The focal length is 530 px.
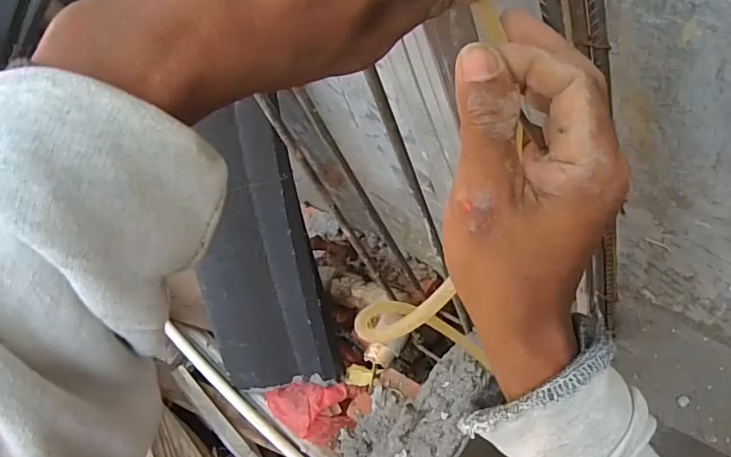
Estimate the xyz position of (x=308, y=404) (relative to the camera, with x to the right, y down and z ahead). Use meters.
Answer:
(-0.097, 0.275, 0.810)

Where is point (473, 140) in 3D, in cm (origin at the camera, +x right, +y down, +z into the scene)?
(3.9, -3.4, 19.4)

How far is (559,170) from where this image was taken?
0.611ft

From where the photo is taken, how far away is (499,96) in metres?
0.192

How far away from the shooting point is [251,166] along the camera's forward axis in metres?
0.656

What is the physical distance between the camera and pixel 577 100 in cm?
18.5

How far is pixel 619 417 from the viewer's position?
0.195m

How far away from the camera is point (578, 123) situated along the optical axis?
18.4cm

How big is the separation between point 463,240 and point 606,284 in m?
0.299

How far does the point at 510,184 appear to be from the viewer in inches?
7.48

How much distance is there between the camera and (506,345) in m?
0.205

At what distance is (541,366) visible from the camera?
0.201 m

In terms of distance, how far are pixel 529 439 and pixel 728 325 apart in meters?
0.331

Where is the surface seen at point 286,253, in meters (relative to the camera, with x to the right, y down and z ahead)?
(-0.108, 0.032, 0.715)
